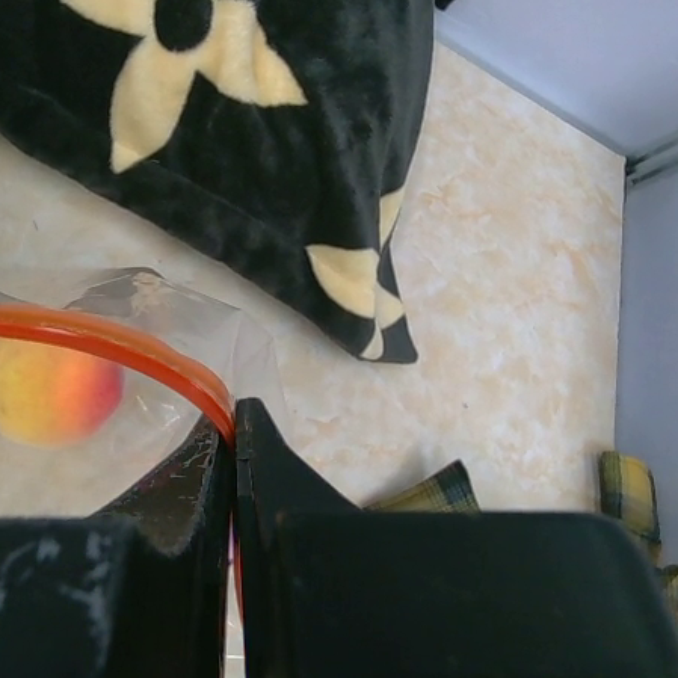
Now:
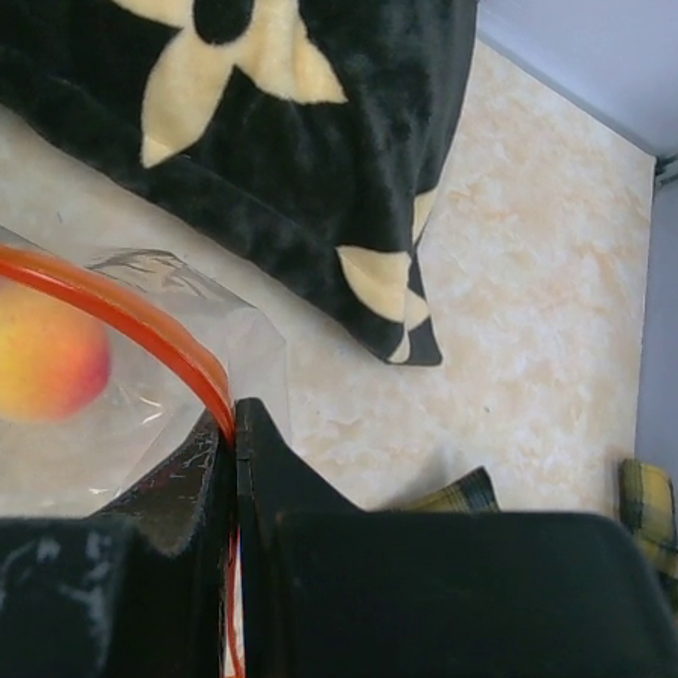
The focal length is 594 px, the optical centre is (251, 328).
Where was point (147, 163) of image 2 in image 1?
[117, 169]
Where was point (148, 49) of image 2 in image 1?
[112, 57]
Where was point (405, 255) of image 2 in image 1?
[372, 252]
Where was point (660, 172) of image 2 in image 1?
[631, 172]
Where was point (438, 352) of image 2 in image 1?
[413, 349]
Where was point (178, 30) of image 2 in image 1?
[141, 39]
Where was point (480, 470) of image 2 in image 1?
[457, 463]
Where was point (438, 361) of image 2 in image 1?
[414, 358]
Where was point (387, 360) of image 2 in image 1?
[360, 356]
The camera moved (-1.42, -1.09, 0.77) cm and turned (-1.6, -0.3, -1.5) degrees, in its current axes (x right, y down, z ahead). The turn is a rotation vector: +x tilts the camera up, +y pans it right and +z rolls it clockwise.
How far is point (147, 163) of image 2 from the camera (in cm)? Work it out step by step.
Same point in image 1: (117, 169)
Lens distortion: small
Without the rotation = (117, 169) rotated by (1.6, 0.3, 1.5) degrees = (124, 148)
Parallax in x = 124 - 147 = -23 px
Pixels from centre = 124 - 251 = -127 px
Depth = (focal length * move right - pixels from centre * move ahead) / parallax = (594 * (-1.42) - (-127) * 0.77) / (-23) = (-843.48 - (-97.79)) / (-23) = -745.69 / (-23) = 32.4 cm
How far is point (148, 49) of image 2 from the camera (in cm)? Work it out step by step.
Same point in image 1: (112, 57)
Lens distortion: small
Without the rotation = (112, 57) rotated by (1.6, 0.3, 1.5) degrees = (121, 33)
Parallax in x = 121 - 148 = -27 px
Pixels from centre = 121 - 251 = -130 px
Depth = (focal length * move right - pixels from centre * move ahead) / parallax = (594 * (-1.42) - (-130) * 0.77) / (-27) = (-843.48 - (-100.1)) / (-27) = -743.38 / (-27) = 27.5 cm
